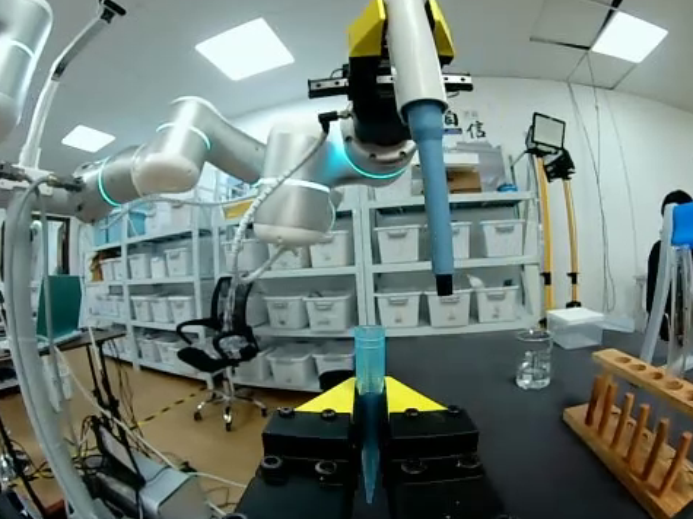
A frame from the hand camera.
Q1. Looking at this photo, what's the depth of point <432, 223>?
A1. around 130 millimeters

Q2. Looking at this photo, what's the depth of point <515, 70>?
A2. around 2082 millimeters

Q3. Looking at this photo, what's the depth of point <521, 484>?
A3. around 185 millimeters

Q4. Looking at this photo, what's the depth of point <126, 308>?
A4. around 2655 millimeters

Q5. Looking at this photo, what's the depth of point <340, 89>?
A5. around 220 millimeters

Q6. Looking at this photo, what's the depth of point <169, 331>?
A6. around 2813 millimeters

